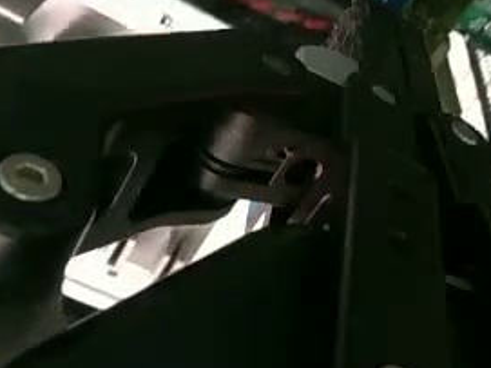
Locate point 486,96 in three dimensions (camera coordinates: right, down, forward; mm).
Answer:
(118, -42, 340)

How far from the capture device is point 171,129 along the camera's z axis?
104 millimetres

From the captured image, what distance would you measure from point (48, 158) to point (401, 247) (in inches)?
1.64

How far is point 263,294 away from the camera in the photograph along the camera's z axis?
0.266ft

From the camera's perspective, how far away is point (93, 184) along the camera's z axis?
0.082 m

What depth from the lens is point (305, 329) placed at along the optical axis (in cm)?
7.9

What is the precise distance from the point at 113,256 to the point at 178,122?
464 millimetres

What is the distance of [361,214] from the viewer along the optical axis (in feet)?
0.288

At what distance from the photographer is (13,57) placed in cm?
9.3

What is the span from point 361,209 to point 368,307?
0.053 feet

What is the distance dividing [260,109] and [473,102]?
24.4 cm

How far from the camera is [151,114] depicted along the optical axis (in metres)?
0.098

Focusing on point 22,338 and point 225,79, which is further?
point 225,79

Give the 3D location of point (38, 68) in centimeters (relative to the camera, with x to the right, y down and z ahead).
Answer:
(-2.6, -1.5, 9.3)

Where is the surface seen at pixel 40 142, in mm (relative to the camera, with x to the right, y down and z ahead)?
(-23, -5, 83)

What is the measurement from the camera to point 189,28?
0.238 metres

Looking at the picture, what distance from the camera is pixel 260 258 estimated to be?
0.085 metres

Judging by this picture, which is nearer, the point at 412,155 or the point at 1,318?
the point at 1,318

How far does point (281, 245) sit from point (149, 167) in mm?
28

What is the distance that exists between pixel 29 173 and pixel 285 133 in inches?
1.68
